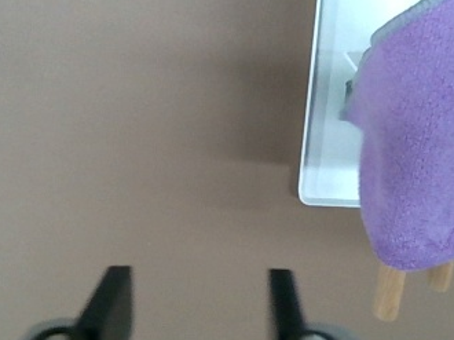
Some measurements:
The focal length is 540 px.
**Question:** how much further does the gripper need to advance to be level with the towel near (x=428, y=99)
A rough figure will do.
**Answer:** 9 centimeters

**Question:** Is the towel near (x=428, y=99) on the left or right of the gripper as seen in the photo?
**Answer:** right

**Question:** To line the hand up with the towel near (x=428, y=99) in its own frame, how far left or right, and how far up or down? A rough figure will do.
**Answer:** right 10 centimeters; up 6 centimeters

